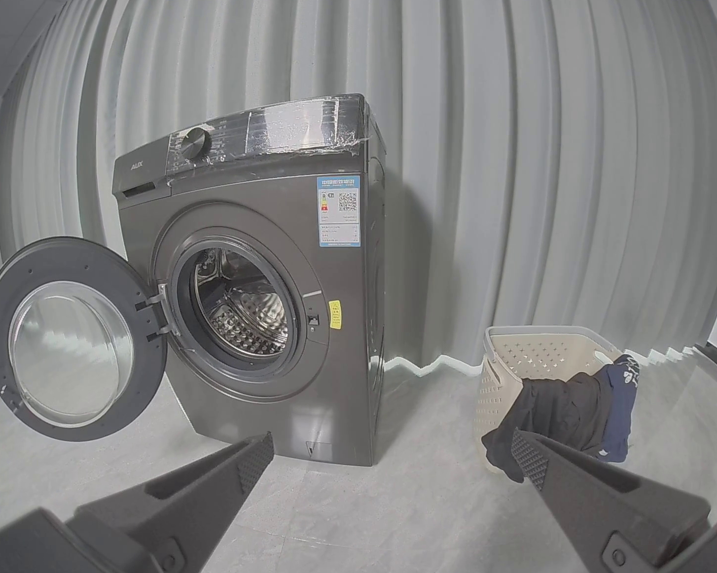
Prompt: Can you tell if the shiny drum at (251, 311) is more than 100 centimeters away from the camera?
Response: no

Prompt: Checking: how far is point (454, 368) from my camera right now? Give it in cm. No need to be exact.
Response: roughly 103 centimeters

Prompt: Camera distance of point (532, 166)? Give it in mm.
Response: roughly 761 millimeters

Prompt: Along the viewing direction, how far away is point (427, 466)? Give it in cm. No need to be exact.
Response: roughly 60 centimeters

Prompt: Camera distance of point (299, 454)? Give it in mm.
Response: roughly 622 millimeters

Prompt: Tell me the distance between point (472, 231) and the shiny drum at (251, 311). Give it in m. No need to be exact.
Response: roughly 0.83 meters

